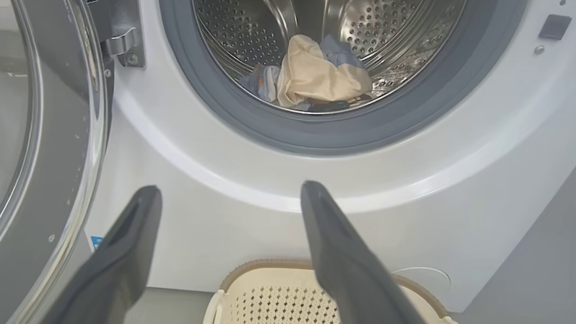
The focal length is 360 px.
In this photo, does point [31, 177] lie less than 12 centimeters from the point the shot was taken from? nope
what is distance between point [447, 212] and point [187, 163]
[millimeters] 307
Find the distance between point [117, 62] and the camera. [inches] 12.4
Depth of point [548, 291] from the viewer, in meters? 0.659
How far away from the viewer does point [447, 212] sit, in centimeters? 44.4
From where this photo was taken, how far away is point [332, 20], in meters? 0.620
